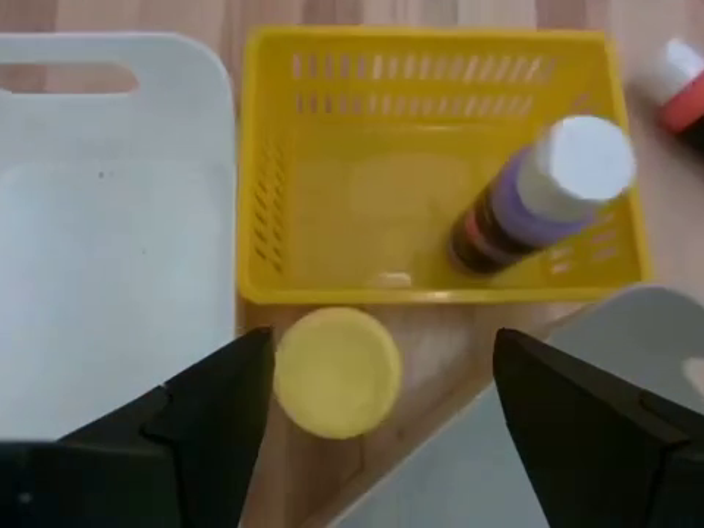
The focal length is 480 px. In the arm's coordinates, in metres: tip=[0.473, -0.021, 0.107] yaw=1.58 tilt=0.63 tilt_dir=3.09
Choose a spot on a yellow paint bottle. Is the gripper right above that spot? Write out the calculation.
Yellow paint bottle: at (339, 371)
Where the gripper would land: (378, 354)
Offset right in the picture ≈ -0.010 m
Offset up in the picture ≈ -0.005 m
Picture right, in the arm's axes = (cos(yaw), sin(yaw)) = (cos(1.58), sin(1.58)) = (-0.009, 1.000)
Picture up, in the arm's axes = (-sin(yaw), cos(yaw)) = (-1.000, -0.009)
Move = offset right * picture right + offset up * picture up = -0.010 * (-0.009, 1.000) + (-0.005) * (-1.000, -0.009) = (0.005, -0.010) m
Goal = tip + move = (0.473, -0.021) + (0.005, -0.010) = (0.478, -0.031) m
Length of the move = sqrt(0.005^2 + (-0.010)^2) = 0.011 m
Lined up (within 0.02 m)? 0.011 < 0.02, so yes
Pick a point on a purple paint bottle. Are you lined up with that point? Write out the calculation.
Purple paint bottle: at (544, 191)
Where the gripper would land: (378, 354)
Offset right in the picture ≈ 0.052 m
Offset up in the picture ≈ 0.049 m
Picture right, in the arm's axes = (cos(yaw), sin(yaw)) = (cos(1.58), sin(1.58)) = (-0.009, 1.000)
Picture up, in the arm's axes = (-sin(yaw), cos(yaw)) = (-1.000, -0.009)
Move = offset right * picture right + offset up * picture up = 0.052 * (-0.009, 1.000) + 0.049 * (-1.000, -0.009) = (-0.049, 0.052) m
Goal = tip + move = (0.473, -0.021) + (-0.049, 0.052) = (0.424, 0.031) m
Length of the move = sqrt((-0.049)^2 + 0.052^2) = 0.071 m
Lined up (within 0.02 m)? 0.071 >= 0.02, so no
